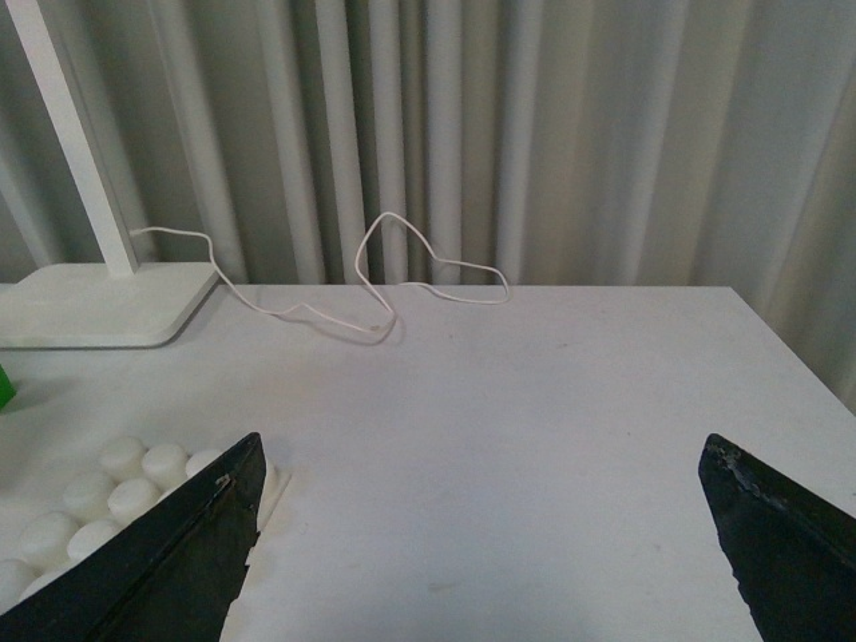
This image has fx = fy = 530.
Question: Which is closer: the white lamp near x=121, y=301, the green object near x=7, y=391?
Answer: The green object.

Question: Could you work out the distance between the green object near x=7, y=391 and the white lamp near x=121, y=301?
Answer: 13.7 cm.

